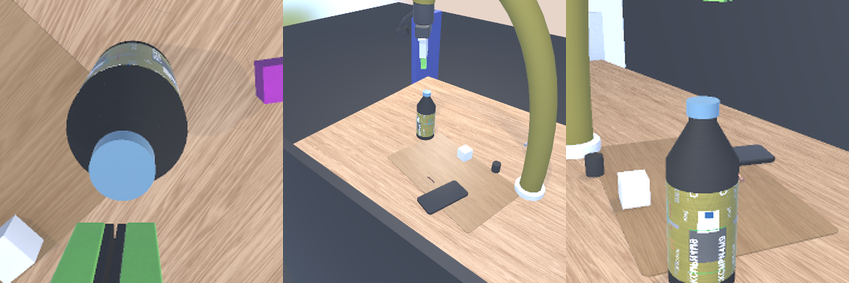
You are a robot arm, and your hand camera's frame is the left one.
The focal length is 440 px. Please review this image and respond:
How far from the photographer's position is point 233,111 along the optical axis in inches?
15.18

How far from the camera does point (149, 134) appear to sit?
219mm

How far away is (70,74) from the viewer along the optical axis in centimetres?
37.4

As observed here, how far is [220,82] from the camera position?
37.7 centimetres
